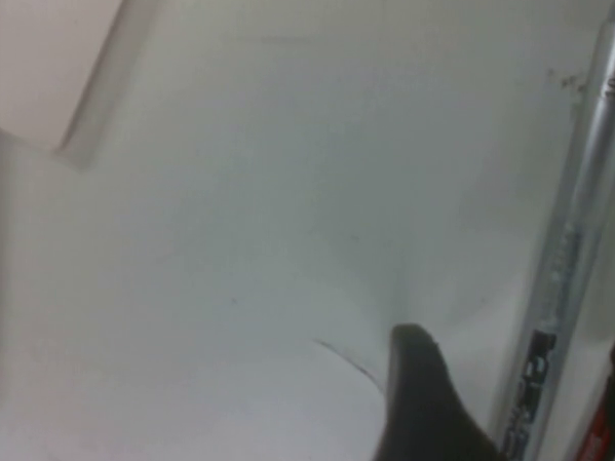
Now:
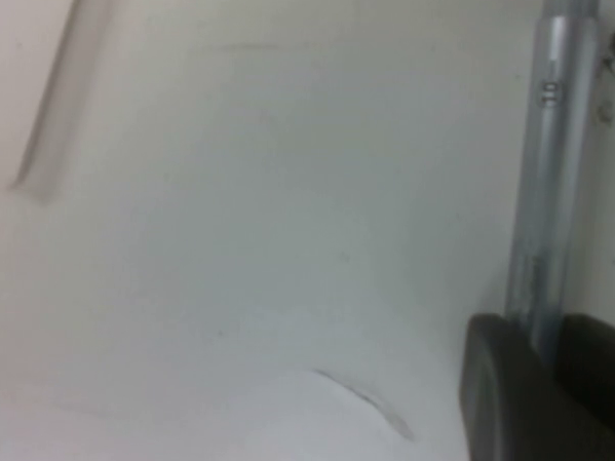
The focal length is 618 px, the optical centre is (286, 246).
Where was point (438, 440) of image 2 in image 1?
hidden
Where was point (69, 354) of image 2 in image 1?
[92, 310]
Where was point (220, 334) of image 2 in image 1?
[232, 301]
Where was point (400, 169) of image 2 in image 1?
[408, 161]
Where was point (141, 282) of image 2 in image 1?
[164, 248]
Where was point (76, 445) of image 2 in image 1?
[91, 395]
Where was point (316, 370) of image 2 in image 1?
[318, 340]
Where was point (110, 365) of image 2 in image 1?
[129, 322]
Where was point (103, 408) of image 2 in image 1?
[119, 362]
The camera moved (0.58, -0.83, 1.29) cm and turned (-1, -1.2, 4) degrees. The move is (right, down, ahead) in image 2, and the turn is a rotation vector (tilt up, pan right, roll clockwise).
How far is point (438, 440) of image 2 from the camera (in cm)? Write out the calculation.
Match in image 1: hidden, so can't triangulate
Depth ≈ 14.5 cm
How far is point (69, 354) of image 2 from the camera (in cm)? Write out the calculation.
Match in image 1: (92, 310)
Lens distortion: small
Without the rotation = (92, 310) rotated by (1, 1.2, -4) degrees = (111, 312)
Shift in x = 111 - 69 = 42 px
Pixels from centre = 111 - 286 = -175 px
Depth = (focal length * move right - pixels from centre * move ahead) / shift = (618 * 0.58 - (-175) * 1.29) / 42 = (358.44 - (-225.75)) / 42 = 584.19 / 42 = 13.9 cm
